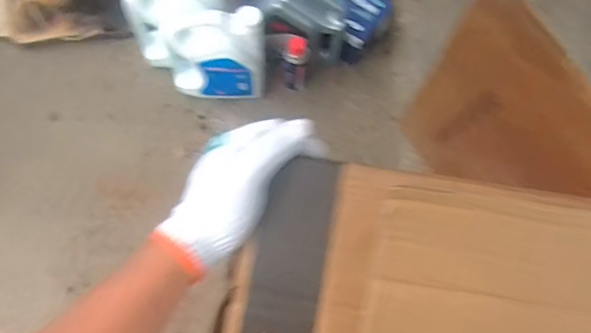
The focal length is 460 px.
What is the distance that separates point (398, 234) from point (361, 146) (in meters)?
0.856

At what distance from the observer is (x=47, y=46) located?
1.229 metres

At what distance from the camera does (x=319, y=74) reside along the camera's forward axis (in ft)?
4.086

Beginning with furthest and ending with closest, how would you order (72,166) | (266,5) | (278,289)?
(72,166) → (266,5) → (278,289)

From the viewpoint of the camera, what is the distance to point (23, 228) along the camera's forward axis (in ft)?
3.627

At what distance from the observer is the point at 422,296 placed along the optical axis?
33.6cm

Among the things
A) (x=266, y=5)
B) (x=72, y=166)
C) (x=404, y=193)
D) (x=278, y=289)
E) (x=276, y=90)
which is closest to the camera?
(x=404, y=193)

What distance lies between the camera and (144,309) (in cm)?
32.7

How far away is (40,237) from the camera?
1099 millimetres

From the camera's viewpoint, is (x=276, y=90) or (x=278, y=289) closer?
(x=278, y=289)

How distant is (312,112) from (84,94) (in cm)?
60.2

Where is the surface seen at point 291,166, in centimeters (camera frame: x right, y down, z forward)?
(-0.4, 0.0, 37.3)

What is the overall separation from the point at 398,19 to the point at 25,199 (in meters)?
1.084

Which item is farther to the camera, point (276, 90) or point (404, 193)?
point (276, 90)

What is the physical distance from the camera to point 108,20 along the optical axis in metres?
1.227

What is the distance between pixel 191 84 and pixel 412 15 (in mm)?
621

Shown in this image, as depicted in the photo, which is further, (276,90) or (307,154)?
(276,90)

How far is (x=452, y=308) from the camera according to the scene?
340 mm

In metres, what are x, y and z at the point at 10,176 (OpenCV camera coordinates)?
(-0.714, 0.026, 1.149)

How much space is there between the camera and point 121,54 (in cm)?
123.3

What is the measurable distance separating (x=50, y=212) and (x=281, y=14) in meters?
0.729

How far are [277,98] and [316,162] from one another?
0.913 m

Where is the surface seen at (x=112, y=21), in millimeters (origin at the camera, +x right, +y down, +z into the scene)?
(-493, -389, 1234)
